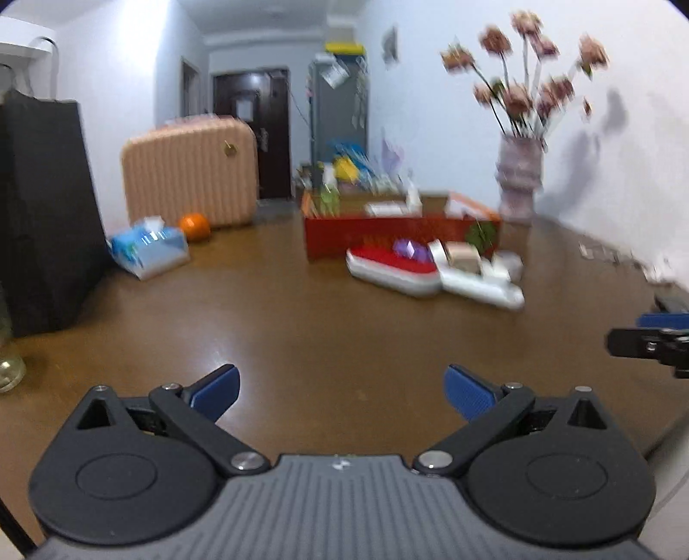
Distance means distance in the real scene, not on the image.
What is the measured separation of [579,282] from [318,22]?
4646mm

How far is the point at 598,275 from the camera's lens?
0.45 metres

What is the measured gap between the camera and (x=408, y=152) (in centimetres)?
207.0

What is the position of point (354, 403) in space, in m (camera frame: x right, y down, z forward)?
(0.008, 0.088, 0.232)

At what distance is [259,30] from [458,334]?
5.03m

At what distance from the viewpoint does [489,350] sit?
28.6cm

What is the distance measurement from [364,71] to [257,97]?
7.052 ft

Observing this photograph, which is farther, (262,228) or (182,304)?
(262,228)

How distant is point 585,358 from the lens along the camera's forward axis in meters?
0.26

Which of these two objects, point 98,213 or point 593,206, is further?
point 593,206

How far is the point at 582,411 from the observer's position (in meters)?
0.07

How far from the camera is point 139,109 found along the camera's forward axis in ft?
6.85

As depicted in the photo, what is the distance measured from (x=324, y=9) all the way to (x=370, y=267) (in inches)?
166.79

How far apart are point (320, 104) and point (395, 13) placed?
4.174 ft

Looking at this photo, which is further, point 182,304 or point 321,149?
point 321,149

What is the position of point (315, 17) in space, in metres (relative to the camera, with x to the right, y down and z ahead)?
(-0.360, -3.539, 3.120)

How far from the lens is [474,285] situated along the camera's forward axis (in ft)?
1.20

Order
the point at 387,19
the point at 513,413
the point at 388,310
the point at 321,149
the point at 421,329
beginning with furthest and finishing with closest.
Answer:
the point at 321,149, the point at 387,19, the point at 388,310, the point at 421,329, the point at 513,413

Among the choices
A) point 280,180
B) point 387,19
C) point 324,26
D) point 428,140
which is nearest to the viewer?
point 428,140

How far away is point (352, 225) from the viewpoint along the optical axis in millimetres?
473

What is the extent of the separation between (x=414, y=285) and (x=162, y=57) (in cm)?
325.0

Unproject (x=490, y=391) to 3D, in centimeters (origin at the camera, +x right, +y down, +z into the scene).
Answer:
(4.8, 3.5, 9.4)

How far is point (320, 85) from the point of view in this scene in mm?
2766
